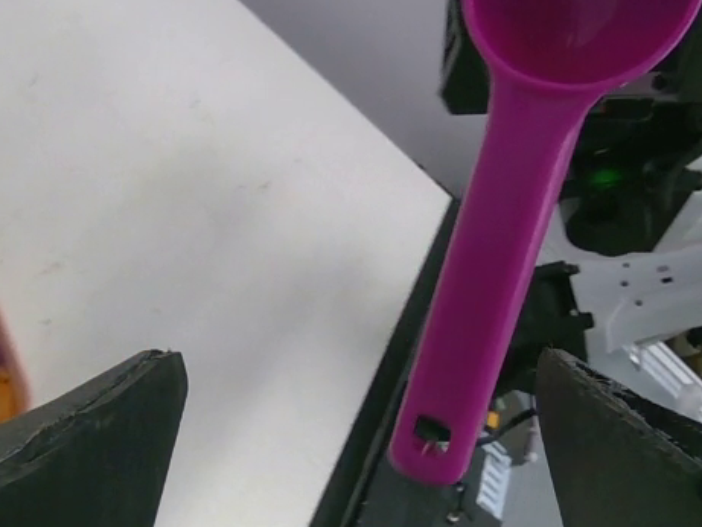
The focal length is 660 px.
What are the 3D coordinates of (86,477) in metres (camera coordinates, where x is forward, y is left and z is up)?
(0.099, 0.040, -0.032)

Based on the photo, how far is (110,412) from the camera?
109 mm

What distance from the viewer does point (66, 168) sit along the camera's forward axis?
47.7 cm

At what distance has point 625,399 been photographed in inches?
4.21

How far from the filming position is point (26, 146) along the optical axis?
46.7cm

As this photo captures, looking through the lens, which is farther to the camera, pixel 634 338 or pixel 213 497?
pixel 634 338

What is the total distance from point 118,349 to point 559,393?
14.10 inches

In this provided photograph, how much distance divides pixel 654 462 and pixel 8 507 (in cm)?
8.2

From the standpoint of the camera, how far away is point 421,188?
29.74 inches

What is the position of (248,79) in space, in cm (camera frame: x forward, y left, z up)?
(66.2, 10.1, 18.1)

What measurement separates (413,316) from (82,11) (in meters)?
0.40

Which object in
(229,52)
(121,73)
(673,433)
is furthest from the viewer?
(229,52)

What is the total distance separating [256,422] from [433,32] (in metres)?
0.47

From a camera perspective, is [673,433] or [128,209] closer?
[673,433]

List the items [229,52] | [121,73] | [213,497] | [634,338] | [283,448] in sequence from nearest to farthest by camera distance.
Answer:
[213,497] → [283,448] → [634,338] → [121,73] → [229,52]

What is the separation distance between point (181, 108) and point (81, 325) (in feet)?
0.78

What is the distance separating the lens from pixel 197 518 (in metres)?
0.40

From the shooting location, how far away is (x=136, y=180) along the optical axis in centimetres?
51.1

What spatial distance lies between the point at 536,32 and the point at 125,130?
17.94 inches

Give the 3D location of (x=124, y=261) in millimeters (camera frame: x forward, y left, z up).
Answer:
(467, 159, 1)

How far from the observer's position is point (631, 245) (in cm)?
38.2

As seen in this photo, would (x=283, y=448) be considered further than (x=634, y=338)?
No

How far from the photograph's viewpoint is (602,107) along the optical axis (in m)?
0.26
